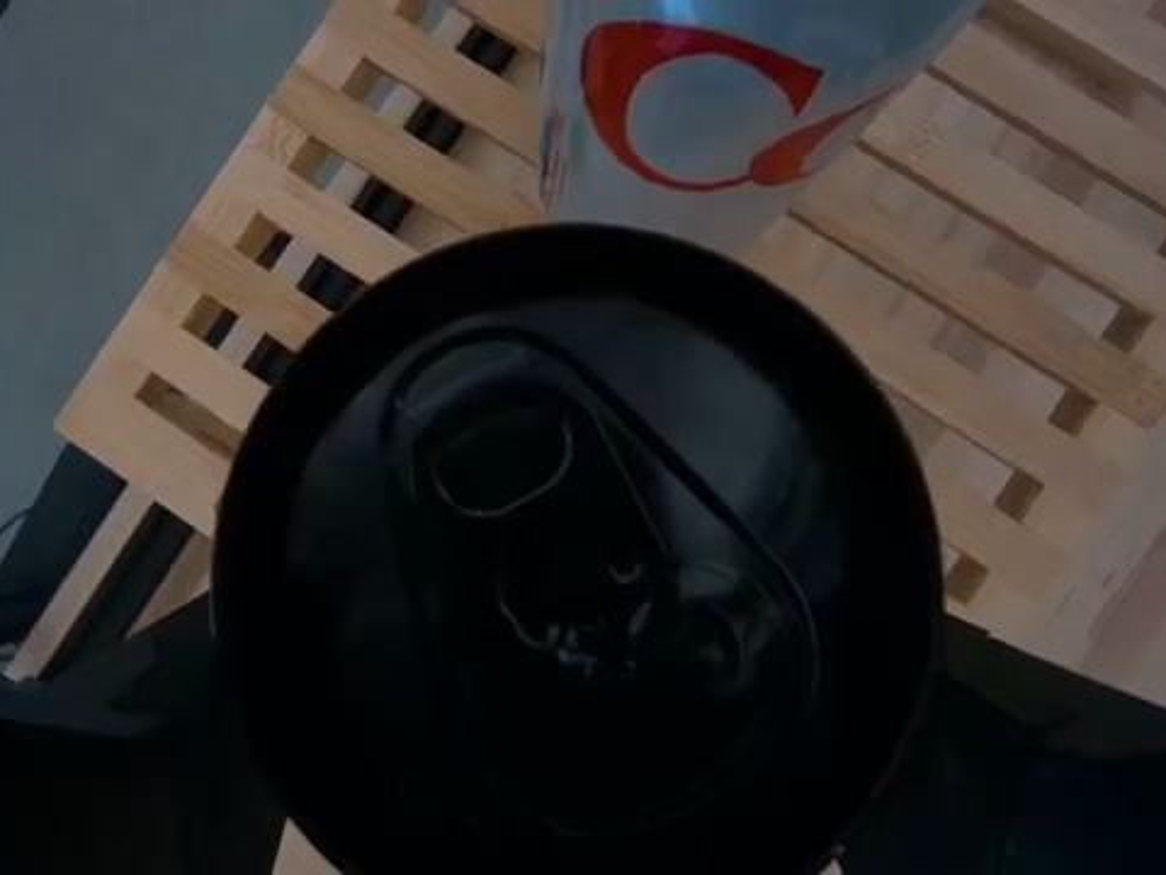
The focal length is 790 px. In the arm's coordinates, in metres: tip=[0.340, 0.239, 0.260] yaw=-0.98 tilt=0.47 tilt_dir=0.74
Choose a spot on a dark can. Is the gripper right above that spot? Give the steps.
Dark can: pixel (576, 540)
Spot straight below the gripper: (559, 582)
Gap right in the image ≈ 0.002 m
Gap up in the image ≈ 0.006 m
Image right, in the arm's axes = (cos(yaw), sin(yaw)) = (cos(-0.98), sin(-0.98)) = (0.557, -0.830)
Image up, in the arm's axes = (-sin(yaw), cos(yaw)) = (0.830, 0.557)
Move = gap right × image right + gap up × image up = 0.002 × (0.557, -0.830) + 0.006 × (0.830, 0.557) = (0.006, 0.002) m
Target = tip + move = (0.340, 0.239) + (0.006, 0.002) = (0.346, 0.241) m
Length of the move = √(0.006² + 0.002²) = 0.006 m
Lined up (within 0.02 m)? 0.006 < 0.02, so yes
